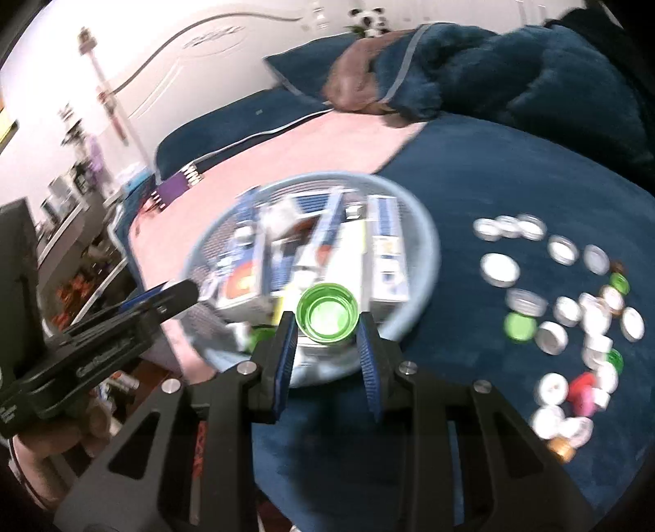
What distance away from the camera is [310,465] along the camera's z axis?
15.8 centimetres

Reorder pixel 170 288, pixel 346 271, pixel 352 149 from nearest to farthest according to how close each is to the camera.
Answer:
pixel 170 288, pixel 346 271, pixel 352 149

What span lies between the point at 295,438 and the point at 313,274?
0.475 ft

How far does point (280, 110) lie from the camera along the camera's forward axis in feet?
2.547

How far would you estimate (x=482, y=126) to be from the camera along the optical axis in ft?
1.579

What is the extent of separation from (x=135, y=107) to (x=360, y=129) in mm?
864

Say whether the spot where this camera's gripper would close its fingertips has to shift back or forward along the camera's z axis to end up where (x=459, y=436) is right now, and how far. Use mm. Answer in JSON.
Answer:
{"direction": "back", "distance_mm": 72}

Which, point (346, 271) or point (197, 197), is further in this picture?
point (197, 197)

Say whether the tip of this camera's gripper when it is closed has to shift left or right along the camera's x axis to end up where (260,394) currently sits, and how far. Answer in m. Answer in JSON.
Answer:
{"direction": "left", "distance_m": 0.021}

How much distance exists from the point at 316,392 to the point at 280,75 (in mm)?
1143

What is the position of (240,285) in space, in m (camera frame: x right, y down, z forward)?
(-0.064, 0.018, 0.186)

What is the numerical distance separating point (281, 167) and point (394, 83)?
0.359 m

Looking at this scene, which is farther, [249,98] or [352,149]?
[249,98]

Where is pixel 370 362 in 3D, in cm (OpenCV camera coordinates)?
(1.7, 3.7, 8.6)

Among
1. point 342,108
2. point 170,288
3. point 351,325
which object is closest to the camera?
point 351,325

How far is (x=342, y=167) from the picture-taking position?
1.564ft

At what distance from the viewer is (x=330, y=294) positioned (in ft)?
0.420

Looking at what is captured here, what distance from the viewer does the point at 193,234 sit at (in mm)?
452

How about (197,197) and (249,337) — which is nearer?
(249,337)

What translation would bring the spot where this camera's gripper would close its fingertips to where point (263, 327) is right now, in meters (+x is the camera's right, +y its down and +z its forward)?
(-0.057, 0.025, 0.097)

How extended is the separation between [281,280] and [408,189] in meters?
0.275

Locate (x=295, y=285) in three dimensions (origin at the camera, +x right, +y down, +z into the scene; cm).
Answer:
(-2.0, 1.8, 18.2)

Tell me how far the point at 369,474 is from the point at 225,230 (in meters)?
0.305

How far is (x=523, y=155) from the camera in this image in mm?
362

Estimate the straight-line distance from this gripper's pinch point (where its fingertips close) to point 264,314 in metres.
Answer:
0.075

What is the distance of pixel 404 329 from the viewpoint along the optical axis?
15.7 cm

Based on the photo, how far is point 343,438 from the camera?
6.67 inches
